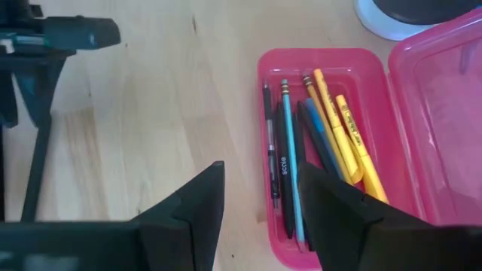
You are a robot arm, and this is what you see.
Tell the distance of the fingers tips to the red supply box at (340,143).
about 7.5in

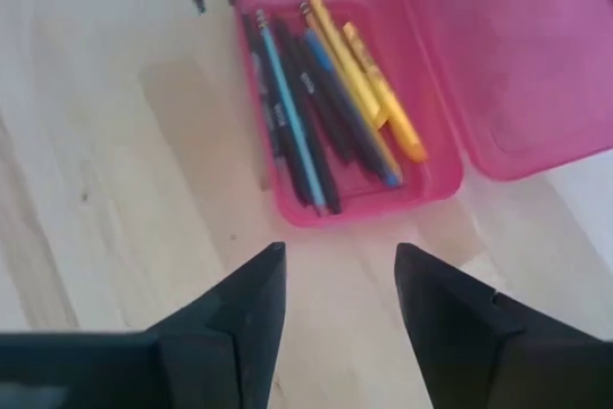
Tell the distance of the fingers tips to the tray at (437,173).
about 8.8in

